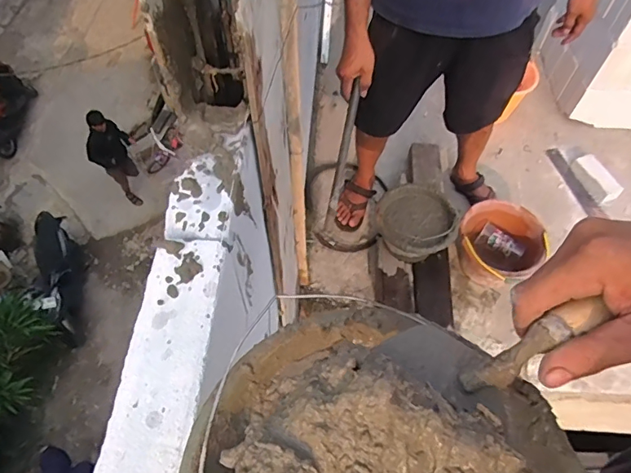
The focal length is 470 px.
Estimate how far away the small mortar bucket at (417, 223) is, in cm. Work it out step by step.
Endpoints: (375, 223), (458, 223)
Physical span ≈ 27.3 cm
Span in pixels = 458 - 375 = 83 px
Depth = focal length · physical span / span in pixels = 470 · 27.3 / 83 = 154.6 cm
